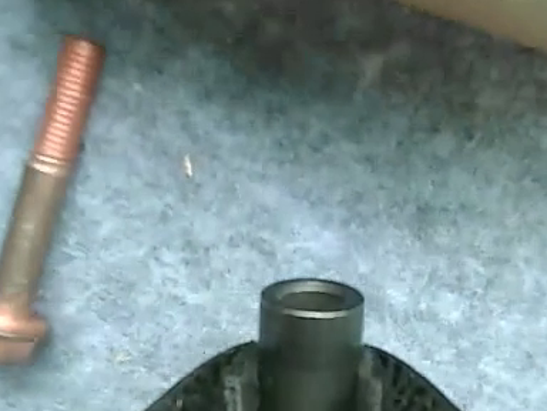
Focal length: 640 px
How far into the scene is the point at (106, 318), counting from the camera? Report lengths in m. 0.159 m
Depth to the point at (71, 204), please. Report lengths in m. 0.156 m
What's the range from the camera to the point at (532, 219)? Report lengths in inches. 5.6 in
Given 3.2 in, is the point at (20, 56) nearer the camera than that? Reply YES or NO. NO
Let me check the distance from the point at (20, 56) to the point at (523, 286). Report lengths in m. 0.125 m
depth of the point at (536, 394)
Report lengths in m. 0.146 m
